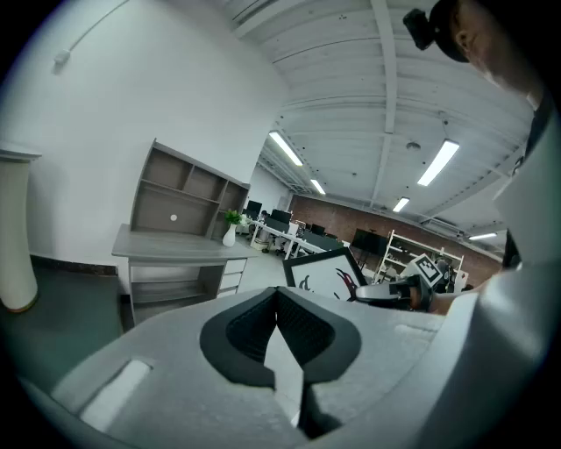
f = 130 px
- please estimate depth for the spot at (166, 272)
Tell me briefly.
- 0.90 meters.
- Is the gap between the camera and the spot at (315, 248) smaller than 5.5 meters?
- Yes.
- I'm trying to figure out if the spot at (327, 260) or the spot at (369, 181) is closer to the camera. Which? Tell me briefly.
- Going with the spot at (327, 260).
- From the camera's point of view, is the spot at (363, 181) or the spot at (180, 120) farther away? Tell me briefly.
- The more distant is the spot at (363, 181).
